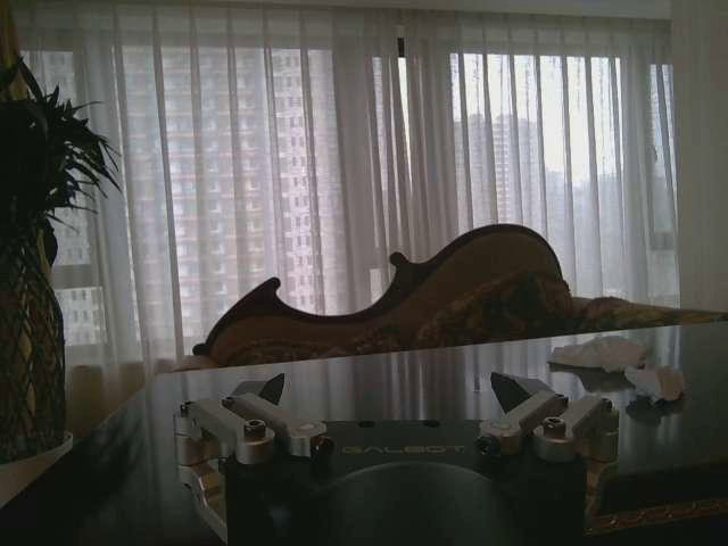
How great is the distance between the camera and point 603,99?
9.235ft

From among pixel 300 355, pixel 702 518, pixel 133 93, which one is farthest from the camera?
pixel 133 93

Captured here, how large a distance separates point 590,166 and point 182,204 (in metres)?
2.45

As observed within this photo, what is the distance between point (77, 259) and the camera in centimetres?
233.1

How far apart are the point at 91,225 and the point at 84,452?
2298mm

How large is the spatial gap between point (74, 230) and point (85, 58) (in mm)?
885

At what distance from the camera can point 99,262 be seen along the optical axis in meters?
2.34

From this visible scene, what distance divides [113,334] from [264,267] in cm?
86.7

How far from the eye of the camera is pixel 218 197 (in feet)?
7.87

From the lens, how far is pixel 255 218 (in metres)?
2.44

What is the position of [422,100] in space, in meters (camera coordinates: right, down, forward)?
(0.336, -1.037, 2.612)

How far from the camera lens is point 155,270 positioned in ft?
7.74

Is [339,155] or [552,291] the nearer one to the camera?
[552,291]

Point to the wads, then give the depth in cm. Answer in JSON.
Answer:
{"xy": [603, 354], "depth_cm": 56.4}

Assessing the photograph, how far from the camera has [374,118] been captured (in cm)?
254.6

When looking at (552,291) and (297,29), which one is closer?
(552,291)

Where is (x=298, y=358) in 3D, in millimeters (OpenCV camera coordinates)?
(-247, 301, 1666)

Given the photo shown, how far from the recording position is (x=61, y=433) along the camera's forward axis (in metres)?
1.71
